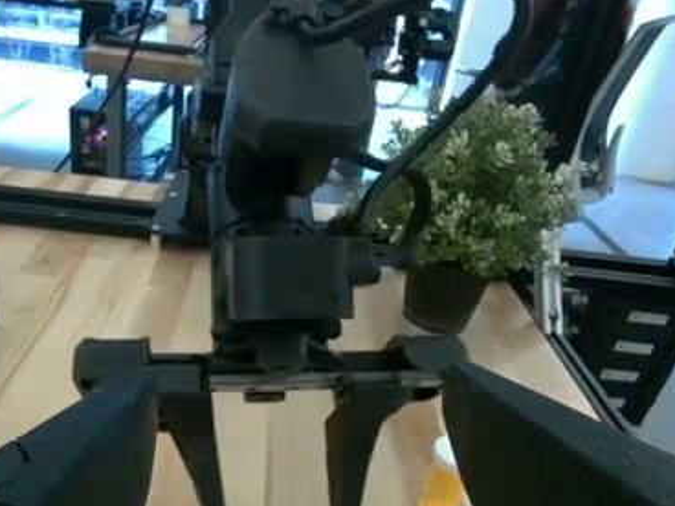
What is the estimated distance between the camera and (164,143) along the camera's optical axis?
2769 millimetres

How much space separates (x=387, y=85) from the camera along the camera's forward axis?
2.190 meters

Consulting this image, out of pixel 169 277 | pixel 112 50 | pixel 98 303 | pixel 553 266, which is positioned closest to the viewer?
pixel 98 303

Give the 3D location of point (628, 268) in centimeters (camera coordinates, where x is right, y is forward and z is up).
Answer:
(35.1, 78.6, -2.1)

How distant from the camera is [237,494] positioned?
37.1cm

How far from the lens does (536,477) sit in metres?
0.081

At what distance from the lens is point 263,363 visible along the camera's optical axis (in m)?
0.264

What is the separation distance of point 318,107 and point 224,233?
3.50 inches

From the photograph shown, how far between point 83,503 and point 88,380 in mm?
187

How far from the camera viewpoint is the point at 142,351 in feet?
0.811

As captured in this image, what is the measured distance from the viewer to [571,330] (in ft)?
2.529

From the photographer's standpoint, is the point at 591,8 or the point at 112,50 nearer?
the point at 591,8

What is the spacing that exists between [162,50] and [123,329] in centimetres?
168.4

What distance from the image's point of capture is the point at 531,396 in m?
0.092

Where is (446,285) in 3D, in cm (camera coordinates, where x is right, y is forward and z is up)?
(9.7, 56.7, -3.0)

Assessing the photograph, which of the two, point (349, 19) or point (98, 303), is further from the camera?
point (98, 303)

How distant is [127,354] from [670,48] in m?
4.493

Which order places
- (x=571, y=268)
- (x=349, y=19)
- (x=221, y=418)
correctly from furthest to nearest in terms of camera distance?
1. (x=571, y=268)
2. (x=221, y=418)
3. (x=349, y=19)

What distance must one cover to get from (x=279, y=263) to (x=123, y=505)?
0.153m

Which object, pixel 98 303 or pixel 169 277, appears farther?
pixel 169 277

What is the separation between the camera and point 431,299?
582mm

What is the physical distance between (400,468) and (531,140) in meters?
0.278

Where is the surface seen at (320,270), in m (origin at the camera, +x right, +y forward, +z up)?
(-0.008, 0.233, -0.007)
